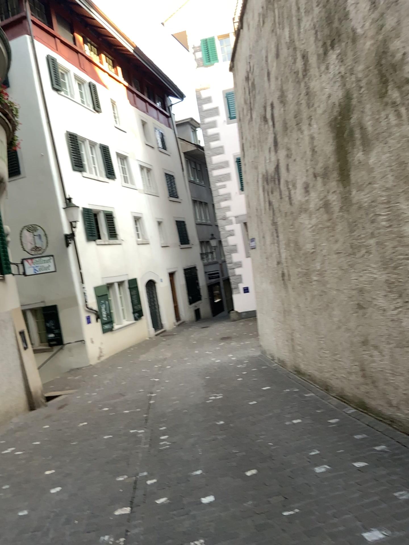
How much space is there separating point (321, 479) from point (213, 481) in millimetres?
866

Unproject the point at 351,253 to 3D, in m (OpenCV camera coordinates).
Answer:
(1.36, -0.12, 4.17)

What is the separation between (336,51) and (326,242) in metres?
1.86

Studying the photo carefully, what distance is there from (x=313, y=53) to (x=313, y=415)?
3751 millimetres

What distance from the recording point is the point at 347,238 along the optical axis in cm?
423

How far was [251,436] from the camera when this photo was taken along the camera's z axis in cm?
450

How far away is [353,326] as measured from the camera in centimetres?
430

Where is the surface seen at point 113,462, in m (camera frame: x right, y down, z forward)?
(-0.91, 1.96, 4.55)

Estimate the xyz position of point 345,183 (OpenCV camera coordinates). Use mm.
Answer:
(1280, -755, 4098)

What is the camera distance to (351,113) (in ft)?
12.4

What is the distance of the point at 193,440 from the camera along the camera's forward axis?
472 centimetres

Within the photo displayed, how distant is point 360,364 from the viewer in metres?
4.26

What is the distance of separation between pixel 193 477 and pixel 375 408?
1.70 m

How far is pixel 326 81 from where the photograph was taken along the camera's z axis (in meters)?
4.34

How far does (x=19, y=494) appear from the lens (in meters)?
4.03

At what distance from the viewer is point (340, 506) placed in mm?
2723
